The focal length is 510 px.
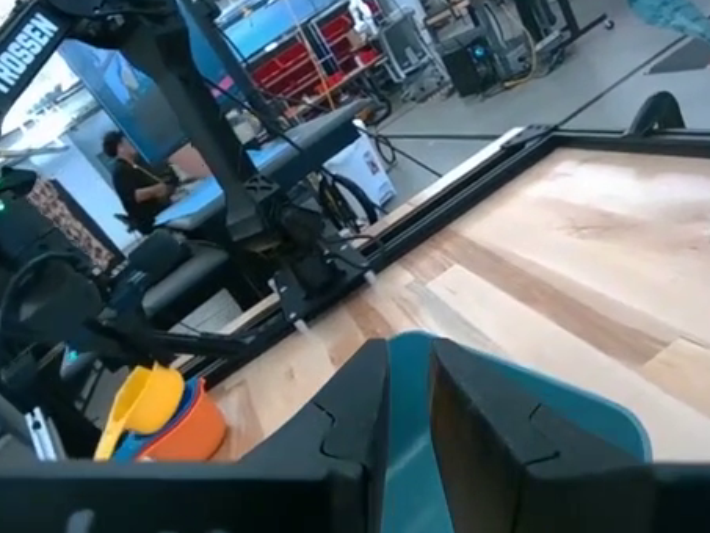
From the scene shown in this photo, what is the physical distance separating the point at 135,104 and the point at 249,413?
3.386 feet

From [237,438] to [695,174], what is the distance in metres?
0.513

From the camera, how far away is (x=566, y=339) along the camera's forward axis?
15.08 inches

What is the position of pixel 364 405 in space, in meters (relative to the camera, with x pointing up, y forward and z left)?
(-0.020, 0.074, -0.001)

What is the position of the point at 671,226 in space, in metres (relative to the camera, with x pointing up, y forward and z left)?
(0.034, 0.425, -0.268)

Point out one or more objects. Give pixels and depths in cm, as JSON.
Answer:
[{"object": "orange cup", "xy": [191, 428], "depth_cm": 51.6}]

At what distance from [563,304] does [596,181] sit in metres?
0.212

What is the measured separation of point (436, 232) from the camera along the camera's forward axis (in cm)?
67.9

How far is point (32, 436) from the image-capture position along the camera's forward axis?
0.604 metres

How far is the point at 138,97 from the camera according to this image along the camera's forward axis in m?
1.265

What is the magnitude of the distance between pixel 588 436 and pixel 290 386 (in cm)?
51.0

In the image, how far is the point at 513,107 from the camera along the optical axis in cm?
392.1

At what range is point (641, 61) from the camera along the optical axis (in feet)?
10.846

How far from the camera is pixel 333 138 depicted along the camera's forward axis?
3.550ft

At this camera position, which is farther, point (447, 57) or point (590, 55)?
point (447, 57)

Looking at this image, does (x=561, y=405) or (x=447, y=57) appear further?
(x=447, y=57)

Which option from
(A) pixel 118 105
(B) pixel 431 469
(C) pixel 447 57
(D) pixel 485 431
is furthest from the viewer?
(C) pixel 447 57

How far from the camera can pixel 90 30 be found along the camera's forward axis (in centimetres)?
50.2
